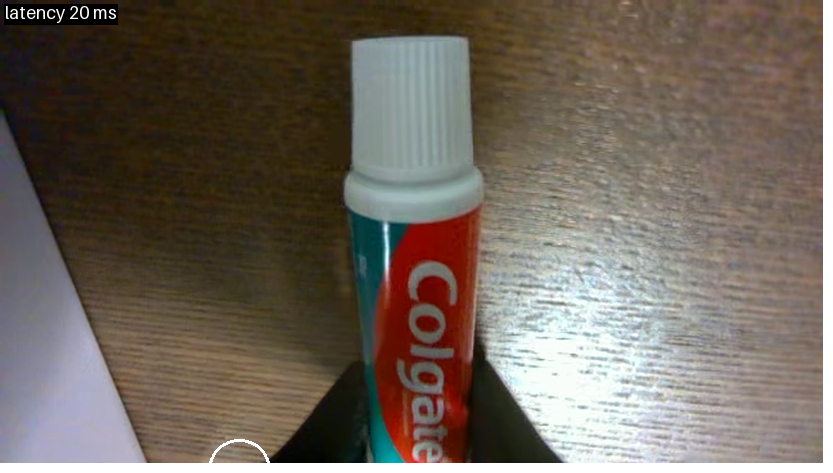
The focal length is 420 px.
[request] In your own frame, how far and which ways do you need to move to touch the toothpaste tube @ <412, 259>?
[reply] Right 0.001 m, up 0.041 m, back 0.016 m.
